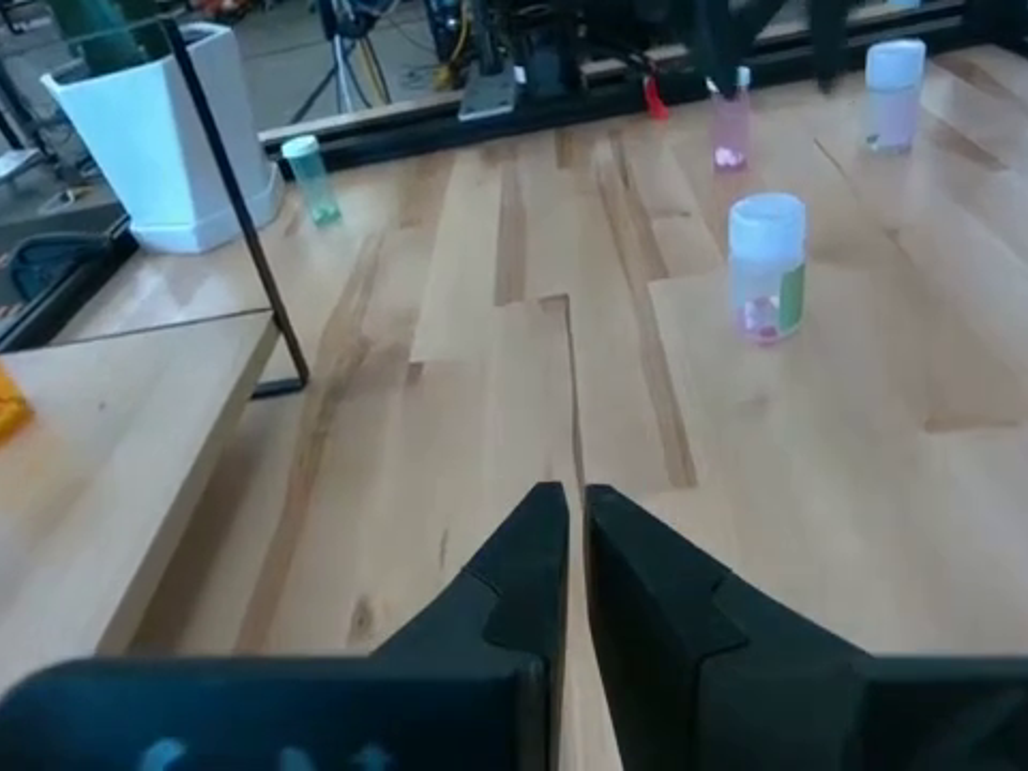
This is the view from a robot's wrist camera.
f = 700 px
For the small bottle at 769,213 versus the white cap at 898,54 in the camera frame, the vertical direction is down.
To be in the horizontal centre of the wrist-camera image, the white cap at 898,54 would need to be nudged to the left.
